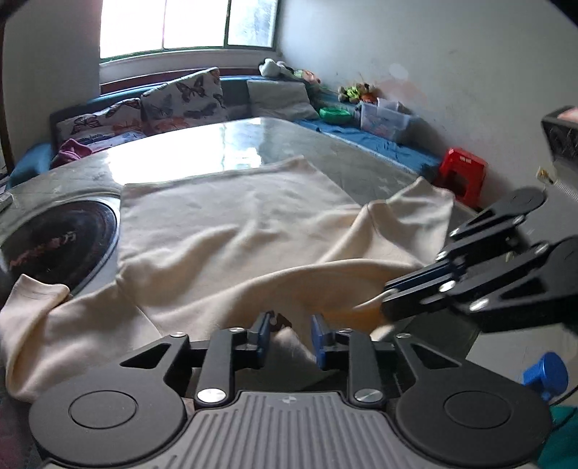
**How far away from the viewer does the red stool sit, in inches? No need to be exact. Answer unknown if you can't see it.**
55 inches

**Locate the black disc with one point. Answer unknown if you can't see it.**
column 61, row 245

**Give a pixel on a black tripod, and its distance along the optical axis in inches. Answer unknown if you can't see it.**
unknown

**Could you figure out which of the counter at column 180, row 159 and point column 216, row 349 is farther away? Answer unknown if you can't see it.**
The counter at column 180, row 159

